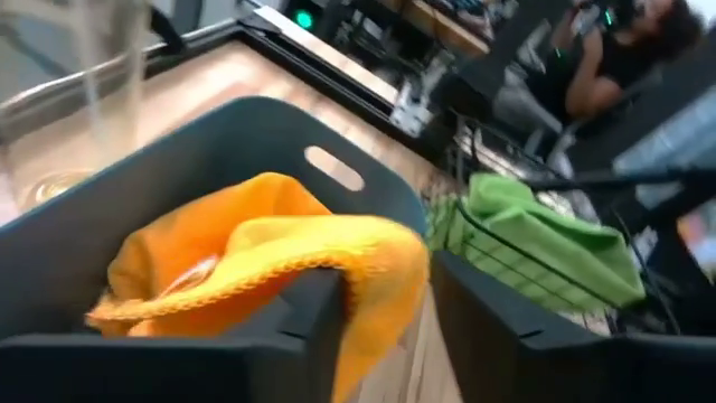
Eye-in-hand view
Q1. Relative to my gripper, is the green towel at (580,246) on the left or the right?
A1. The green towel? right.

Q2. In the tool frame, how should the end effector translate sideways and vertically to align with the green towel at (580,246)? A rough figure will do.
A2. You'd move 10in to the right and 5in down.

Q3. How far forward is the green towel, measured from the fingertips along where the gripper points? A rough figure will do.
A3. Roughly 11in.

